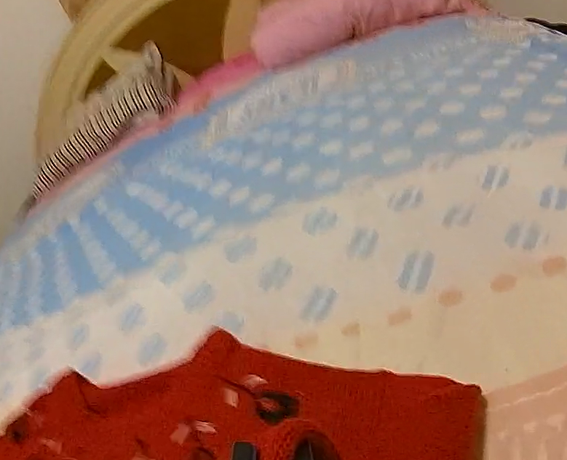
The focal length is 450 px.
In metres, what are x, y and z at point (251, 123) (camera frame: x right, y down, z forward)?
(-0.053, -0.187, 0.764)

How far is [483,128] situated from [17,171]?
215.0 cm

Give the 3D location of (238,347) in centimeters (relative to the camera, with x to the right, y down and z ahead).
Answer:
(-2.9, 7.6, 28.3)

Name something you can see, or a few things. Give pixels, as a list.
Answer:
- sweater (332, 433)

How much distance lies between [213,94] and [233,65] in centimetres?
30.8

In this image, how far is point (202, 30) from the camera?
1.548 metres

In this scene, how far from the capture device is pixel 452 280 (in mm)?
256

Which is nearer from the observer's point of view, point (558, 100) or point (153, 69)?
point (558, 100)

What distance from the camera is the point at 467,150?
0.381 m

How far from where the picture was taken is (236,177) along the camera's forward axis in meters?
0.571

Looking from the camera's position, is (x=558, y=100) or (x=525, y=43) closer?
(x=558, y=100)

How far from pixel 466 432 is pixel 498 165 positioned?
0.814 feet

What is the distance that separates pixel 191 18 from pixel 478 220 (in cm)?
153.8

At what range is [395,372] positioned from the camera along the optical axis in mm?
221

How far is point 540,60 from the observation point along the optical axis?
0.516 metres

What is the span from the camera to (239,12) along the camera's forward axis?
150.2 centimetres

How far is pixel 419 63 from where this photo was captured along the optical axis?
675 millimetres

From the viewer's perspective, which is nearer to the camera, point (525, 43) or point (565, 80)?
point (565, 80)
